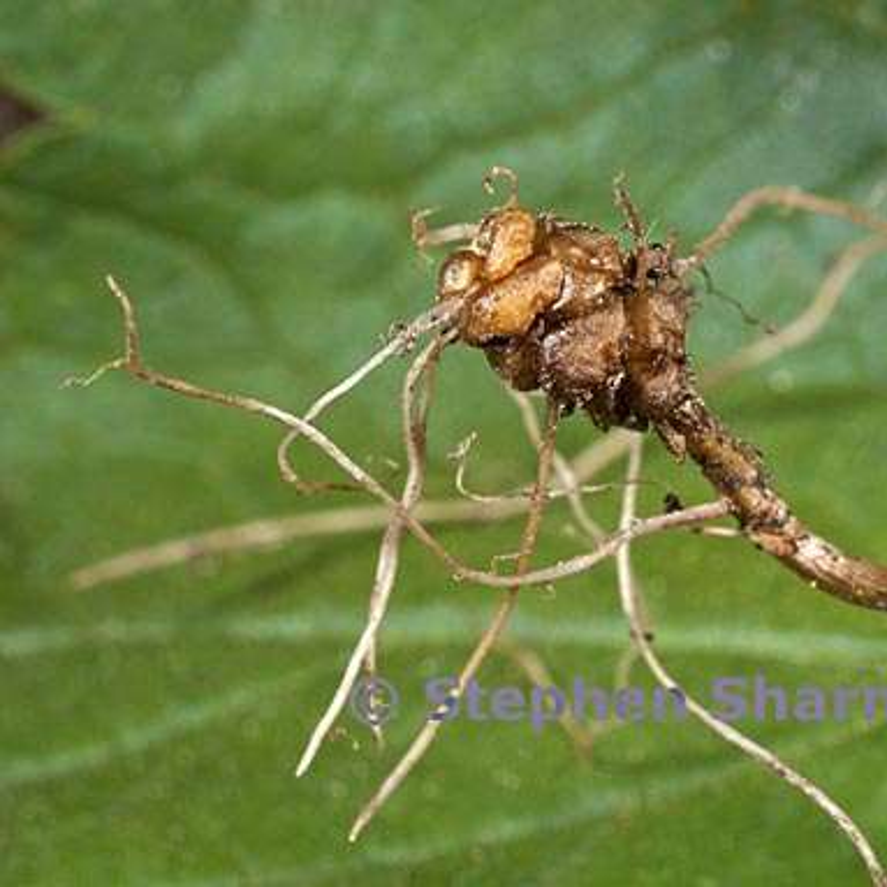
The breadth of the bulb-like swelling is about 1cm.
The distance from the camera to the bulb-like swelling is 18cm.
